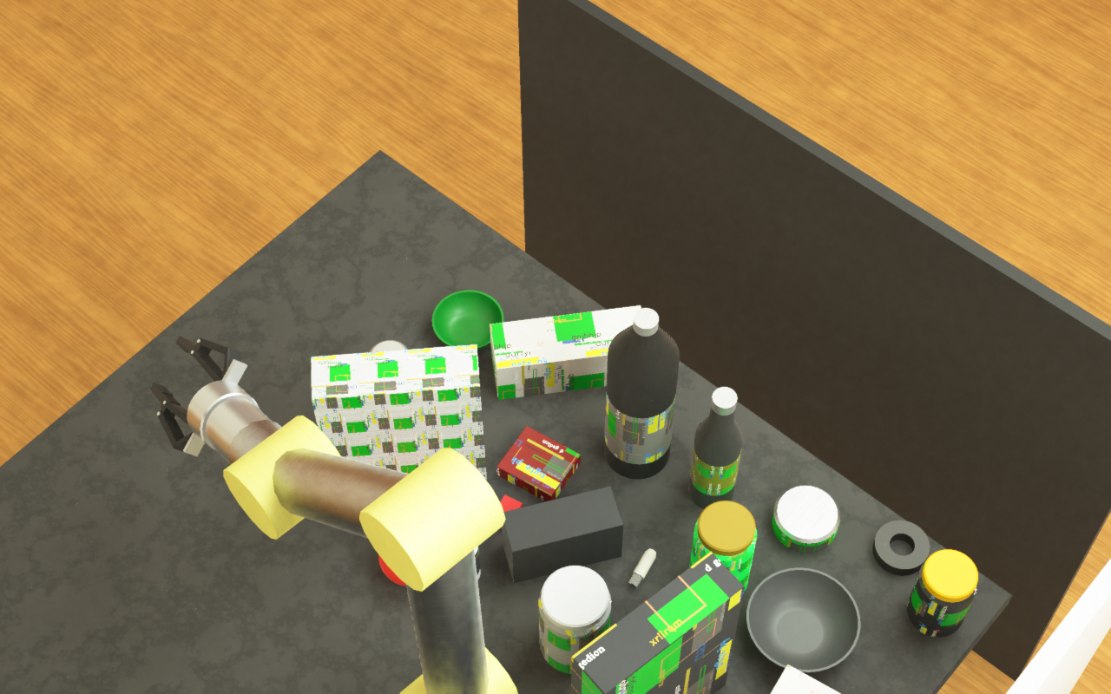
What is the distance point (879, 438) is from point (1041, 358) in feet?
1.538

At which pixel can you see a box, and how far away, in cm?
(538, 464), 230.1 cm

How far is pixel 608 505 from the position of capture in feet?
7.202

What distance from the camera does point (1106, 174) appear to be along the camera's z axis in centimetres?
368.1

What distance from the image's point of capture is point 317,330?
244.8 cm

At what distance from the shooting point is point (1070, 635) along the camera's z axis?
1.679 metres

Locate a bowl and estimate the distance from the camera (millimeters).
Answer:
(803, 619), 2200 millimeters

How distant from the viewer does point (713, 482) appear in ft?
7.310

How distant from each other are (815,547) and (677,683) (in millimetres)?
326

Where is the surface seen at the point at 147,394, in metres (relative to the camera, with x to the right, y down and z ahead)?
(-0.555, 0.064, 2.392)

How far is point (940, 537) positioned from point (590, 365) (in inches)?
34.09

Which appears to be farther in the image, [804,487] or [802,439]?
[802,439]

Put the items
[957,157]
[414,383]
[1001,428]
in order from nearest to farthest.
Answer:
[414,383], [1001,428], [957,157]

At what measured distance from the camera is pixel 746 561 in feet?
6.974

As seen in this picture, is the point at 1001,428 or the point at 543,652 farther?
the point at 1001,428

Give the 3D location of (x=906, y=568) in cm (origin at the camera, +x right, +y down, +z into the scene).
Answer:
(44.4, 28.0, 222.2)

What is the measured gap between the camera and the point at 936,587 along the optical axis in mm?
2103

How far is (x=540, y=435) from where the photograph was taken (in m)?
2.325

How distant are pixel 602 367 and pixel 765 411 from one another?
2.459 feet
